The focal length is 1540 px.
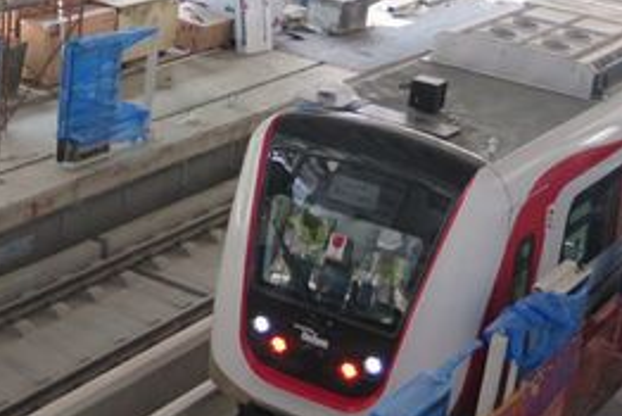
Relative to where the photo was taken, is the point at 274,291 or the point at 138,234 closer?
the point at 274,291

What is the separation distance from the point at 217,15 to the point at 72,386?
32.0 feet

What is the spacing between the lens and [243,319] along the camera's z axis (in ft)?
35.7

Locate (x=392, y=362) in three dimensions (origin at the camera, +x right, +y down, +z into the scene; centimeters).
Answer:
(54, 103, 1033)

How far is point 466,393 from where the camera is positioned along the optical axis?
1076 centimetres

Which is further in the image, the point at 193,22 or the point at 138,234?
the point at 193,22

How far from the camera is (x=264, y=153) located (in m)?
10.7

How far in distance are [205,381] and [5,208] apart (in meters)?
2.88

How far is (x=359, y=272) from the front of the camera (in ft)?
34.2

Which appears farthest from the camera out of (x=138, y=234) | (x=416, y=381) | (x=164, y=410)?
(x=138, y=234)

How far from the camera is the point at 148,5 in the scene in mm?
19798

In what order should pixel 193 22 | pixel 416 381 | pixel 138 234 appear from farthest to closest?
pixel 193 22 > pixel 138 234 > pixel 416 381

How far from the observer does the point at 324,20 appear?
23.5 m

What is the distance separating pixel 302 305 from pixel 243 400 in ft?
3.08

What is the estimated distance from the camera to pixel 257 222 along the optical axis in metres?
10.7

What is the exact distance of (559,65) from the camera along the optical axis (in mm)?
12658

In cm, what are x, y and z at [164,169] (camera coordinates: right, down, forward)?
(-166, -43, 1742)

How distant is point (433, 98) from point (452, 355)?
6.35 ft

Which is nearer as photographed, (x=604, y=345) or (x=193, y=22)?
(x=604, y=345)

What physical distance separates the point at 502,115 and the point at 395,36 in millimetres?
12359

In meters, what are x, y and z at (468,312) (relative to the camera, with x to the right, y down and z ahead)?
(1.07, 0.71, 10.57)

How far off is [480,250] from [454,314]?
47 cm

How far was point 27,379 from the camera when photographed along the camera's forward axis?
1290cm
